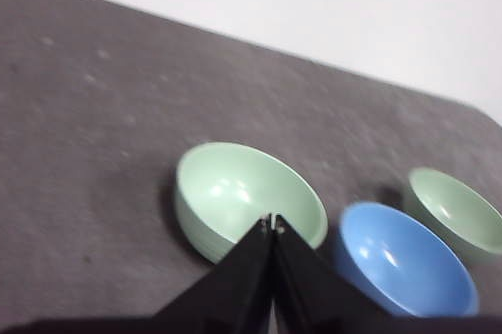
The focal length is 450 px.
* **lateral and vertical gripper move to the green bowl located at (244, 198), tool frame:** left by 28 millimeters, down by 140 millimeters
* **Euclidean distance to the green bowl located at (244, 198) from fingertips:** 324 millimeters
